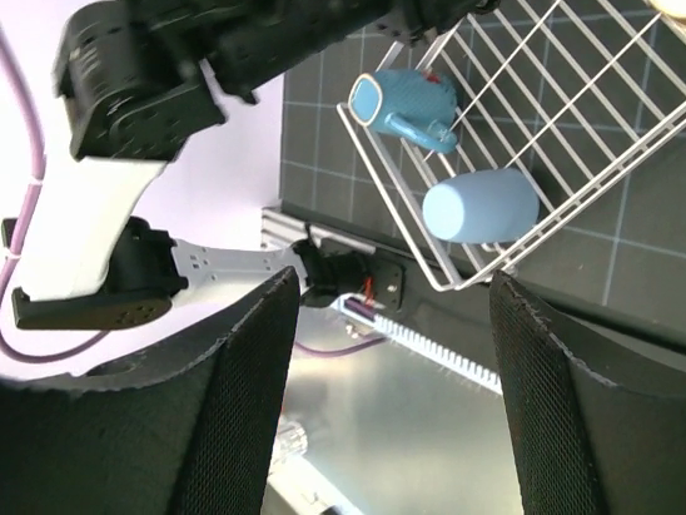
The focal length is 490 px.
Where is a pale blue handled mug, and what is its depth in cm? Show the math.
Position in the image: (409, 104)
Endpoints: (353, 88), (454, 118)
Apparent span = √((454 - 353)² + (118 - 88)²) = 105 px
Physical span ≈ 11.9 cm
Distance from the camera = focal length · physical span / apparent span = 490 · 11.9 / 105 = 55.5 cm
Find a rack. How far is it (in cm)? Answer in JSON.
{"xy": [598, 100], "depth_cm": 49.1}
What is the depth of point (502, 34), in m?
0.56
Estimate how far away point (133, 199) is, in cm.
33.0
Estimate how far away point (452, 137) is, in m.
0.54
